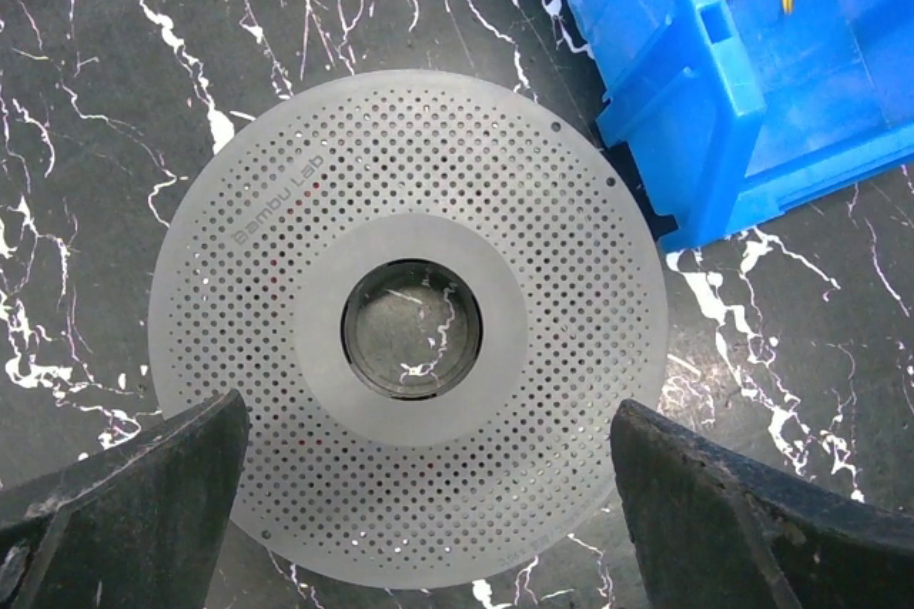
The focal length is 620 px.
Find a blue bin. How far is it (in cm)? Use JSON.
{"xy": [816, 113], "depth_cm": 30.3}
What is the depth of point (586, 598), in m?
0.305
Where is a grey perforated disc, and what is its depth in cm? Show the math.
Location: (408, 164)
Opposite edges: (273, 110), (550, 542)
Size in pixels = sqrt((550 - 273)^2 + (542 - 110)^2) = 513 px
True size ≈ 19.5 cm
Depth = focal length * true size / size in pixels = 620 * 19.5 / 513 = 23.6 cm
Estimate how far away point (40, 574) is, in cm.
7.4
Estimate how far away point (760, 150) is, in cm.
30.2
